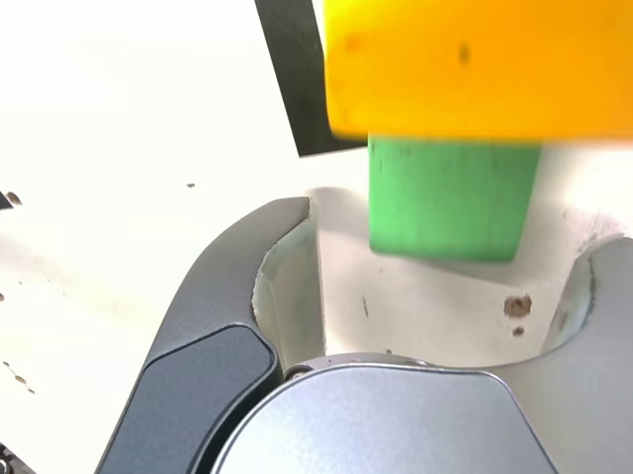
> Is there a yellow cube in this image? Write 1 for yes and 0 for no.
1
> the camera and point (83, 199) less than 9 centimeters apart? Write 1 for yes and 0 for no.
0
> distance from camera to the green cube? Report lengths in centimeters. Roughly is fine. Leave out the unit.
10
